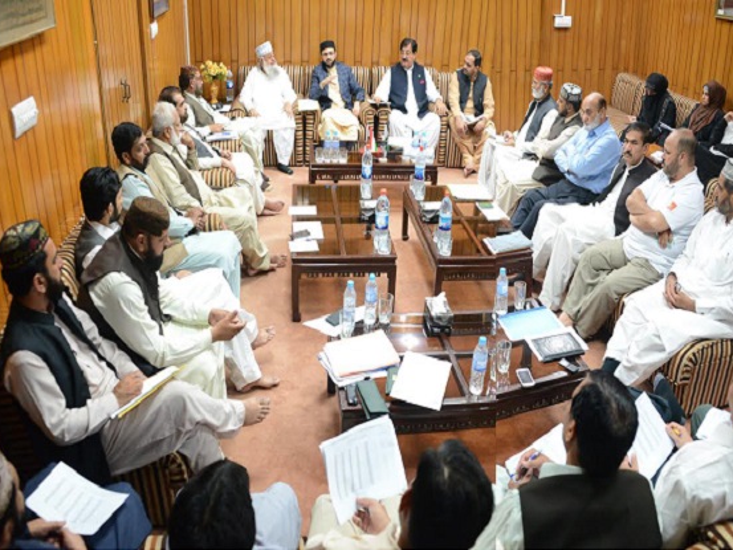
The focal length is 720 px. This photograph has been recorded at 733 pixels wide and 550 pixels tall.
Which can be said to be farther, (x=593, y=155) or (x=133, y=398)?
(x=593, y=155)

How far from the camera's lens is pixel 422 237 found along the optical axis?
5179 millimetres

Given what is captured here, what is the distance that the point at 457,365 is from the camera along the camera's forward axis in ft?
11.8

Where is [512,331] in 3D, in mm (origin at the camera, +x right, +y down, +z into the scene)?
(757, 296, 3743)

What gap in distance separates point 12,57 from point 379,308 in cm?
213

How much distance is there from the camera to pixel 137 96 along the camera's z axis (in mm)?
5902

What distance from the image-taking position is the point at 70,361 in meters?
2.69

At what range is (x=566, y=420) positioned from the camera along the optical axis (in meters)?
2.26

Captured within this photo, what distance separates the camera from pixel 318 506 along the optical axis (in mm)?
2669

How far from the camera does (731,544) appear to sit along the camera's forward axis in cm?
211

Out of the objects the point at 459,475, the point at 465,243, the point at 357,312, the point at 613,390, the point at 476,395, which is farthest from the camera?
the point at 465,243

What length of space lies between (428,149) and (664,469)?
5.17m

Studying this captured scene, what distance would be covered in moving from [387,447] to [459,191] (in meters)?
3.40

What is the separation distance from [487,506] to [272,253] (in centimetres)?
435

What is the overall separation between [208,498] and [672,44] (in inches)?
322

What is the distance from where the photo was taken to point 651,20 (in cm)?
871

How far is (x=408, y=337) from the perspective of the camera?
3830 mm

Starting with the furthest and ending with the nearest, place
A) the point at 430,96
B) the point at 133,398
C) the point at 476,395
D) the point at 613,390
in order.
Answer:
the point at 430,96 → the point at 476,395 → the point at 133,398 → the point at 613,390

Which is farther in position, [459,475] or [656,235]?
[656,235]

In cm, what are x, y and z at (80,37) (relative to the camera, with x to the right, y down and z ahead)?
(-172, -142, 439)

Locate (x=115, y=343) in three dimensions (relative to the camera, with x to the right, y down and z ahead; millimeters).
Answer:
(-1112, 306, 3242)

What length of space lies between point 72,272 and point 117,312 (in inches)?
18.2

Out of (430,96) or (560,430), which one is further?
(430,96)
